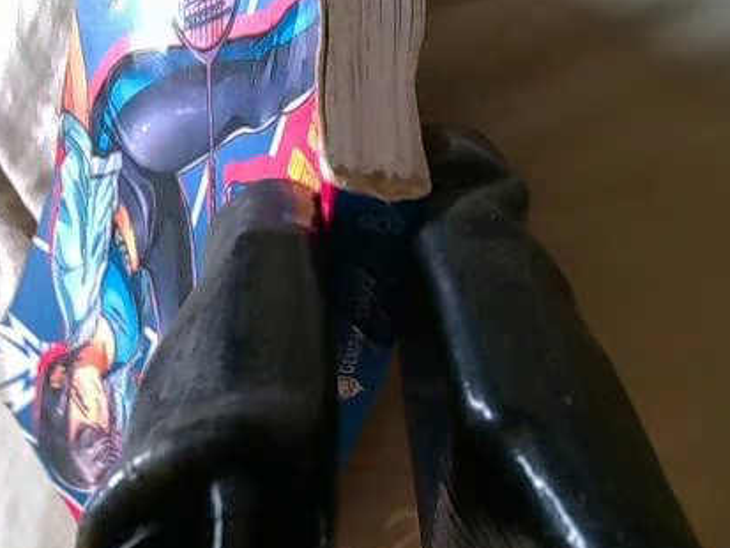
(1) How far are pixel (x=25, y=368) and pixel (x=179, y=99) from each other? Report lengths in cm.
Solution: 15.8
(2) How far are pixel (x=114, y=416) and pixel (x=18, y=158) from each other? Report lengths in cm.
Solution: 9.7
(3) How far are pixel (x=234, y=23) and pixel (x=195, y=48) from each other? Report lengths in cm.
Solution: 1.9
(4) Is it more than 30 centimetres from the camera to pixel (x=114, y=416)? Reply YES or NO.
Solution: NO
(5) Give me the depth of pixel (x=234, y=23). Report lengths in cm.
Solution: 13.1
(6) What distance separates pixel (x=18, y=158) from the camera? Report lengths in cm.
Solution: 24.0
